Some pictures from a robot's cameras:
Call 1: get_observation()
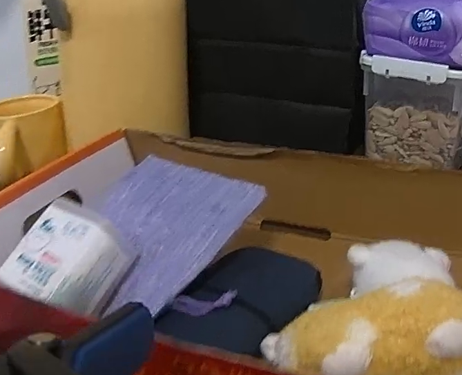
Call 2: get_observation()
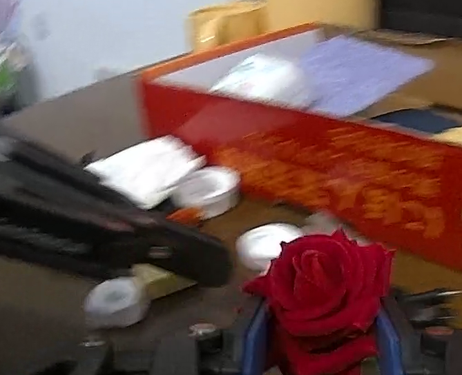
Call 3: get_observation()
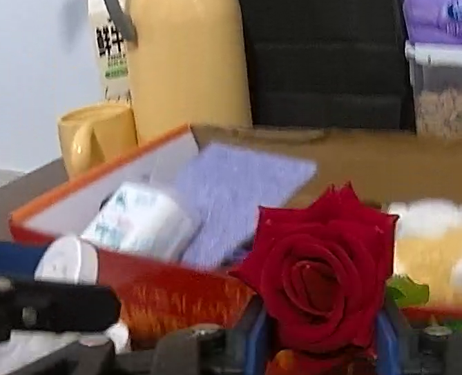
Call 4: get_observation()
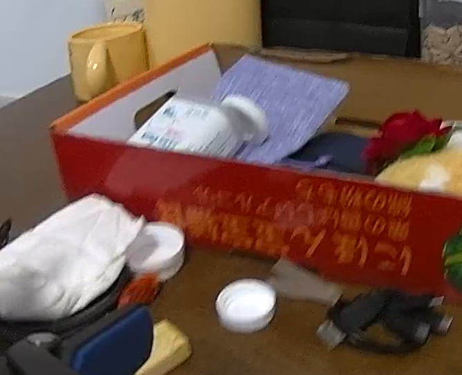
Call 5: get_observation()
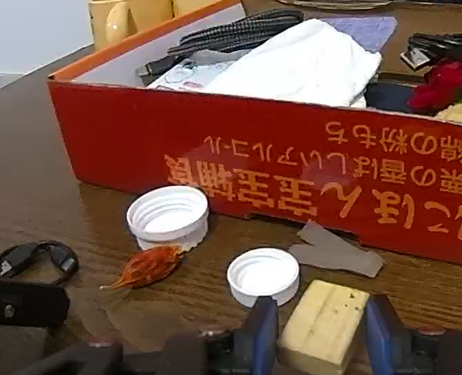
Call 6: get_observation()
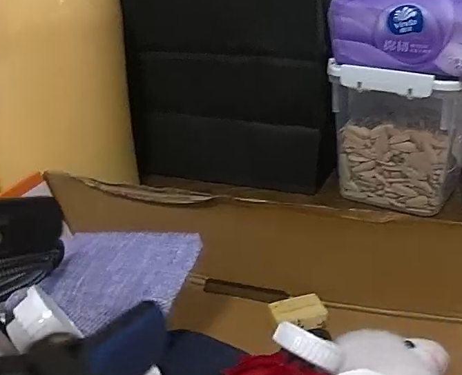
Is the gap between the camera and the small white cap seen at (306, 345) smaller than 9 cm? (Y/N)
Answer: N.
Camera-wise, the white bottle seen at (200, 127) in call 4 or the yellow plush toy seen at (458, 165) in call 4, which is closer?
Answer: The yellow plush toy.
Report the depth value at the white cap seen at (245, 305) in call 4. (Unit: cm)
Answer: Approximately 26.3 cm.
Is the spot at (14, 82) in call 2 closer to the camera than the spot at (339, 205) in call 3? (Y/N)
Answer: N.
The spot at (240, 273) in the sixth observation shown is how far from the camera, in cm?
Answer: Approximately 33.6 cm.
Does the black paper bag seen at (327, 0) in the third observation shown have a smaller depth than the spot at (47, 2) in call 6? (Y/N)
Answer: N.
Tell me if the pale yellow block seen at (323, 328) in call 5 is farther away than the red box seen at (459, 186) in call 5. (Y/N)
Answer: N.
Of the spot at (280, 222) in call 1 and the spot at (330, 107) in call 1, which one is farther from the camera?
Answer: The spot at (330, 107) in call 1.
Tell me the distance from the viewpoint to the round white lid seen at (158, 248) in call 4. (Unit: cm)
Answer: Approximately 30.1 cm.
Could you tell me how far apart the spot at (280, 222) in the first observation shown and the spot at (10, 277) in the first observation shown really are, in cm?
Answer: Approximately 22.6 cm.
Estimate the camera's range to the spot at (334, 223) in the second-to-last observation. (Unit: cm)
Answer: Approximately 23.1 cm.
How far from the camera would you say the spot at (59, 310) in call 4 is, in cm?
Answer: Approximately 25.2 cm.
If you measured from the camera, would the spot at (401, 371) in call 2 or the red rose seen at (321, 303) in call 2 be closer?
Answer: The spot at (401, 371) in call 2.
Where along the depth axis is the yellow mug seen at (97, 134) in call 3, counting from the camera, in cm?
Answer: Approximately 57.4 cm.
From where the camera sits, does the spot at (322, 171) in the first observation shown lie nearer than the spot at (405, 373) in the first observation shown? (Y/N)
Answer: N.
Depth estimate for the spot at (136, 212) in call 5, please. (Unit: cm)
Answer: Approximately 26.0 cm.
